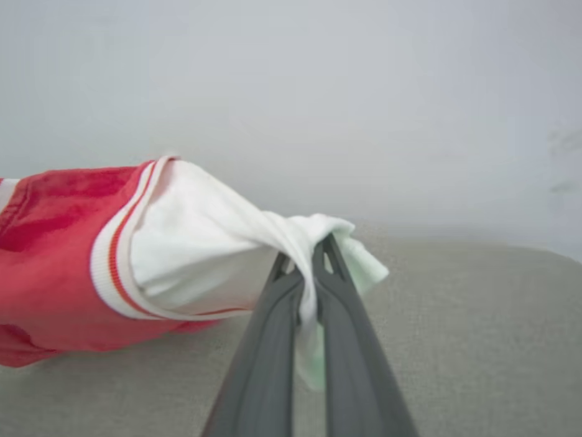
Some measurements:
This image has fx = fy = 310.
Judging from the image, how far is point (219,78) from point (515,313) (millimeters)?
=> 527
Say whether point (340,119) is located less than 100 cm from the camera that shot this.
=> yes
